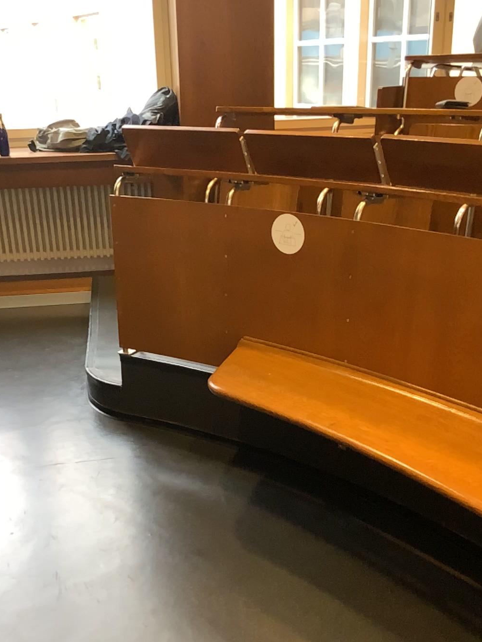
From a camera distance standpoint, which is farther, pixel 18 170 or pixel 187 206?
pixel 18 170

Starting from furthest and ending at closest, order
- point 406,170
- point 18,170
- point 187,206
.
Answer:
point 18,170, point 187,206, point 406,170

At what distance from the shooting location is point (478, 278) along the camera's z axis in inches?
86.9

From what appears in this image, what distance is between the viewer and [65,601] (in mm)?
2215

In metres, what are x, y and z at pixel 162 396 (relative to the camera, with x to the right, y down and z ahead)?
(-0.34, 0.33, 3.27)

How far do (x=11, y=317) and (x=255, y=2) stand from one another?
2446mm

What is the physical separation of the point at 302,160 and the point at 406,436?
108 cm

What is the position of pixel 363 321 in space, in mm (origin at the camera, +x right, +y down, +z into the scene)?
(408, 2, 2558)

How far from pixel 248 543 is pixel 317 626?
443mm

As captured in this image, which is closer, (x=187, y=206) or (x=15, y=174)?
(x=187, y=206)

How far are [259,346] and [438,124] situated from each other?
4.15ft

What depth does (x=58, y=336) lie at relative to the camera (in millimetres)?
4482

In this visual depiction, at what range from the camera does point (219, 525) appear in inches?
102

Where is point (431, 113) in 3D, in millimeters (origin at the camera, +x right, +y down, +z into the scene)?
(883, -960, 3623)

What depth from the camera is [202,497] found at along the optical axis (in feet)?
9.07

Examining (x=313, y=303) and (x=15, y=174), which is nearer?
(x=313, y=303)

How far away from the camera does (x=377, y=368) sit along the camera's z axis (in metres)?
2.56

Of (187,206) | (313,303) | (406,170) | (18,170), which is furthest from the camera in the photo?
(18,170)

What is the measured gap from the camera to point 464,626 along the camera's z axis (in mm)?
2094

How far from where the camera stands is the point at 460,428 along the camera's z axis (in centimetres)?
219

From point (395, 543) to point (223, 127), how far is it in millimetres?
1632

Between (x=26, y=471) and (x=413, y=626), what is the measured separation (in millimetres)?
1596

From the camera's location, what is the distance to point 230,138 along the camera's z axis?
9.54 ft
